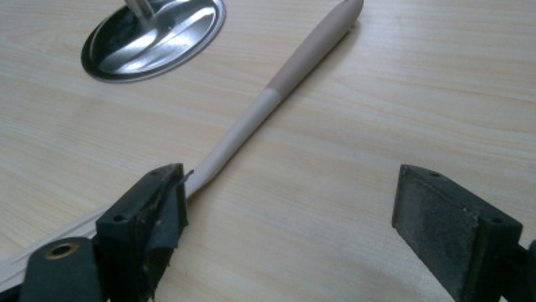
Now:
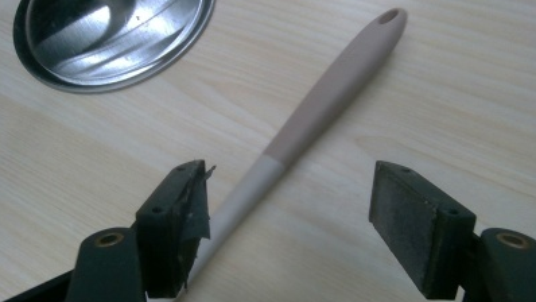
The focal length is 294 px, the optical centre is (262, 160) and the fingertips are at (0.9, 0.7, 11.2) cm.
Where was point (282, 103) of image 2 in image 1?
[277, 66]
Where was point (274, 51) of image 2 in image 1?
[270, 38]
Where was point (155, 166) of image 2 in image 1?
[182, 117]
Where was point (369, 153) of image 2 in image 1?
[347, 85]
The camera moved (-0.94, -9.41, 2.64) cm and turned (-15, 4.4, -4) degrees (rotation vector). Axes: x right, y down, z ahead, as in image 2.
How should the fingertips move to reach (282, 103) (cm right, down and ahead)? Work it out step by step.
Same point in image 1: (277, 66)
Lens distortion: small
With the camera's turn undone = (277, 66) rotated by (15, -4.4, 4) degrees = (265, -28)
Shift in y = -28 - 103 = -131 px
Pixels from centre = -28 - 160 = -188 px
Depth = (focal length · move down - pixels from centre · move ahead) / shift = (294 · (-9.41) - (-188) · 2.64) / (-131) = (-2766.54 - (-496.32)) / (-131) = -2270.22 / (-131) = 17.3 cm
Right of the camera = (x - centre x) · depth / focal length = (282 - 262) · 17.3 / 294 = 1.2 cm
Down from the camera = (y - centre y) · depth / focal length = (103 - 160) · 17.3 / 294 = -3.4 cm
From the fingertips = (right, down, depth) - fingertips = (1.2, -3.4, 17.3) - (0.9, 0.7, 11.2) = (0.3, -4.1, 6.1) cm
Would the fingertips close on that exact spot? no
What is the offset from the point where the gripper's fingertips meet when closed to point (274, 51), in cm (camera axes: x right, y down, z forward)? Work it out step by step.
Same point in image 1: (270, 38)
Lens distortion: small
With the camera's turn undone = (270, 38) rotated by (15, -4.4, 4) degrees = (260, -66)
Shift in y = -66 - 51 = -117 px
Pixels from centre = -66 - 160 = -226 px
Depth = (focal length · move down - pixels from centre · move ahead) / shift = (294 · (-9.41) - (-226) · 2.64) / (-117) = (-2766.54 - (-596.64)) / (-117) = -2169.9 / (-117) = 18.5 cm
Right of the camera = (x - centre x) · depth / focal length = (274 - 262) · 18.5 / 294 = 0.8 cm
Down from the camera = (y - centre y) · depth / focal length = (51 - 160) · 18.5 / 294 = -6.9 cm
From the fingertips = (right, down, depth) - fingertips = (0.8, -6.9, 18.5) - (0.9, 0.7, 11.2) = (-0.1, -7.6, 7.3) cm
Would the fingertips close on that exact spot? no
